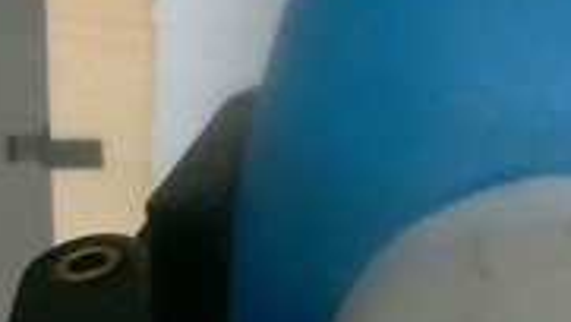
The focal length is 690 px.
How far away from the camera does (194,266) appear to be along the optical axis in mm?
90

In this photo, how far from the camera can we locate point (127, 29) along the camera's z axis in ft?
1.568

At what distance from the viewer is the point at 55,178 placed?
19.99 inches

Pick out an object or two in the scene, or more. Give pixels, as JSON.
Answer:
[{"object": "bottle", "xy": [537, 71]}]

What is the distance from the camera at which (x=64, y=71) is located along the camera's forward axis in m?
0.491

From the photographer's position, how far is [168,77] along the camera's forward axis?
47.3cm

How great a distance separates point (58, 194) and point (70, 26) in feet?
0.378

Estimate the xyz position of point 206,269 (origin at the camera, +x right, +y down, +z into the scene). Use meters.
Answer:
(-0.009, 0.013, 0.090)

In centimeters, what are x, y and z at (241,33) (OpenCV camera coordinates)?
(-2.8, -8.5, 45.8)

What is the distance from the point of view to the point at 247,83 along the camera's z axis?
0.463 metres

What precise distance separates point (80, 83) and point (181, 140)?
7.9cm

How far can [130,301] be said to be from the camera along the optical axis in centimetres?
7.9

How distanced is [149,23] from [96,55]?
0.140ft

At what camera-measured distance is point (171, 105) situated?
477 mm
